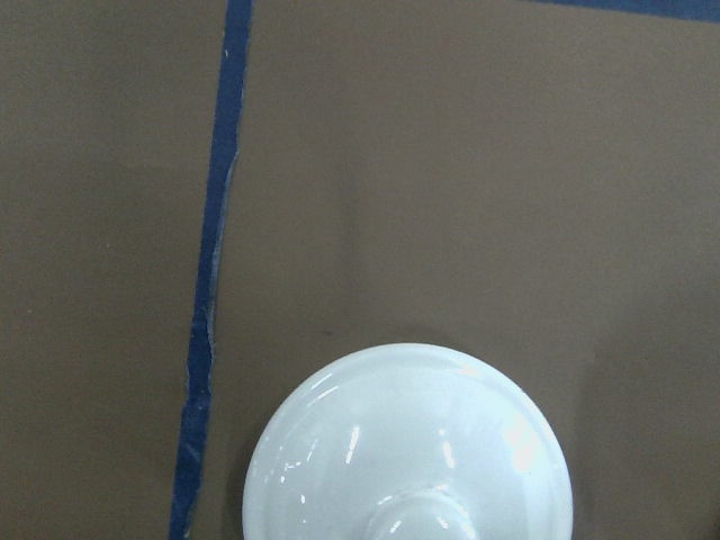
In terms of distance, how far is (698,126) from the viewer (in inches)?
7.48

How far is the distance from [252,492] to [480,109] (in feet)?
0.505

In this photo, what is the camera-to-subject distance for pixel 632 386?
7.25 inches

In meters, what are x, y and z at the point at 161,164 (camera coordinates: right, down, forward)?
(-0.071, -0.038, 0.186)

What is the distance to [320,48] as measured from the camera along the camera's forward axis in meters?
0.189

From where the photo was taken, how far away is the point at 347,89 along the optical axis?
0.617ft

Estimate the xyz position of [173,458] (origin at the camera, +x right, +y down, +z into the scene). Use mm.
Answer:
(-64, 64, 180)

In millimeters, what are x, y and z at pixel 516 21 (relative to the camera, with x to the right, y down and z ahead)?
(57, -92, 191)

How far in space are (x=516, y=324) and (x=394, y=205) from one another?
60 millimetres

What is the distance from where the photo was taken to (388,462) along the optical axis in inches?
6.83

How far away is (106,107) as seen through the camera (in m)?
0.187

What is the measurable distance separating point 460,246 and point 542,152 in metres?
0.045

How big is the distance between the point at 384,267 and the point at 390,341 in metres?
0.026

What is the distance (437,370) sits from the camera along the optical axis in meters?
0.178

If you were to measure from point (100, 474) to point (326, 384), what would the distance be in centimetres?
8.4

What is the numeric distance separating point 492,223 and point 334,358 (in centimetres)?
7.3

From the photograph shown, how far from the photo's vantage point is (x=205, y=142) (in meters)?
0.187

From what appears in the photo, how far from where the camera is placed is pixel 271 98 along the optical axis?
0.187 meters
